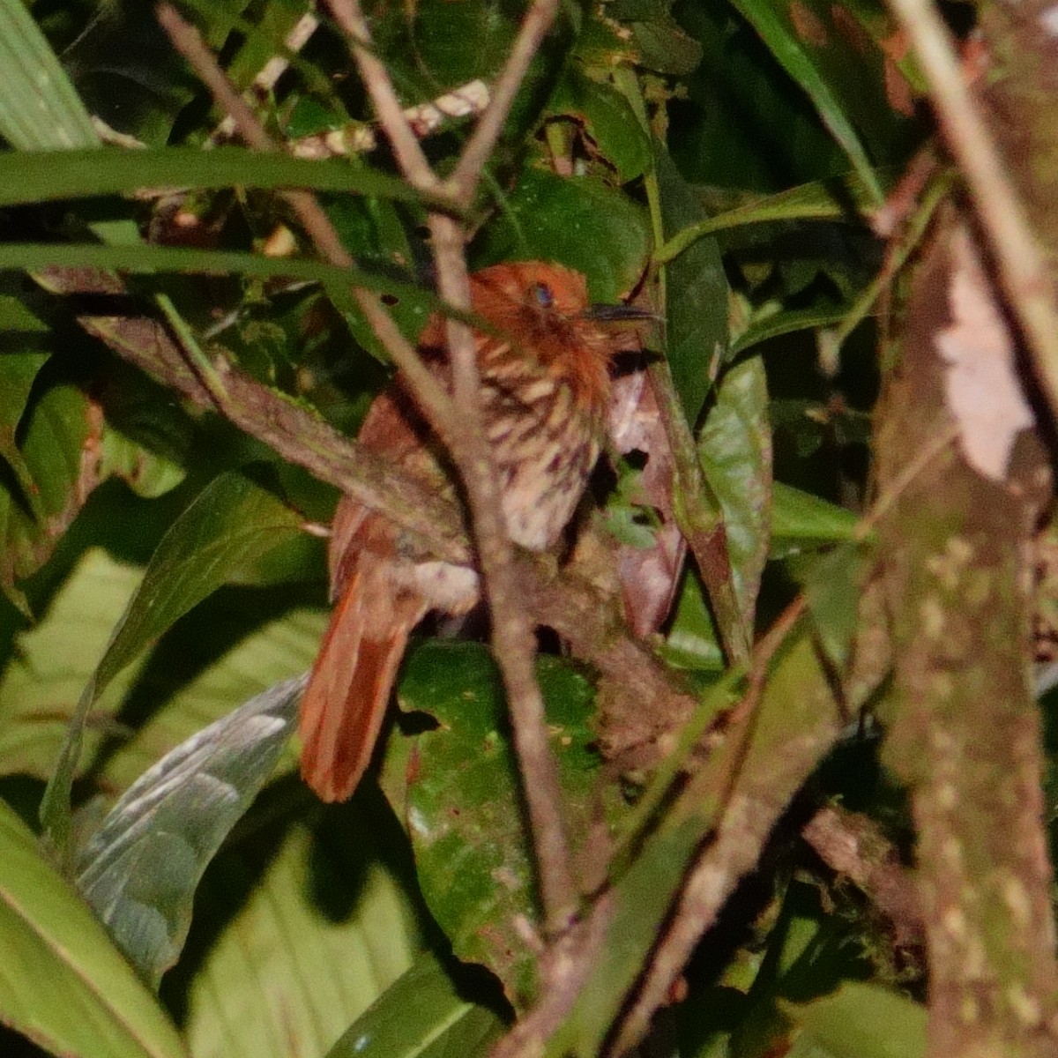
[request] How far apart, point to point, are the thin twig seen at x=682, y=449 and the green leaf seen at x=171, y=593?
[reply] 12.5 cm
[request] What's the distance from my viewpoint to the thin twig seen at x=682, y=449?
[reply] 53.7 cm
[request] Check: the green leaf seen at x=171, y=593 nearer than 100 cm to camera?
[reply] Yes
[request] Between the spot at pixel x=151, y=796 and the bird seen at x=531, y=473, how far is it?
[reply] 15.7 cm
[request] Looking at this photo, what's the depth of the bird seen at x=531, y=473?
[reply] 64.7 cm
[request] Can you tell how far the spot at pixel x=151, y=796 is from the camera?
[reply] 54.8 cm
